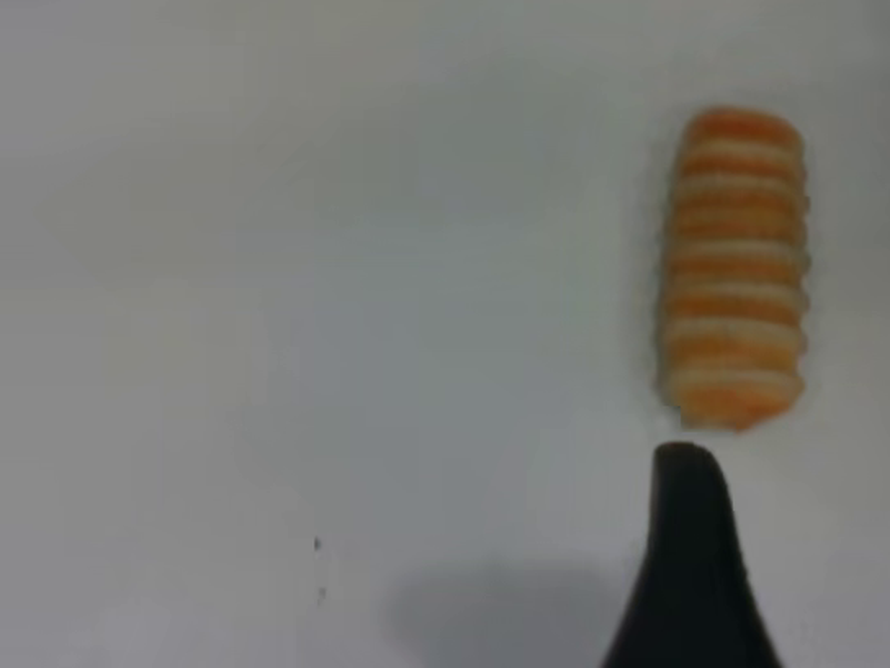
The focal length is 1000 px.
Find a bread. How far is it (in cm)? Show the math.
Location: (733, 267)
Opposite edges: (726, 429), (743, 109)
Span in pixels = √((743 - 726)² + (429 - 109)²) = 320 px
Actual span ≈ 14.9 cm
Depth = focal length · actual span / span in pixels = 1000 · 14.9 / 320 = 46.6 cm
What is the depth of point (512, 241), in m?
0.486
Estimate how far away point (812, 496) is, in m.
0.444
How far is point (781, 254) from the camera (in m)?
0.439
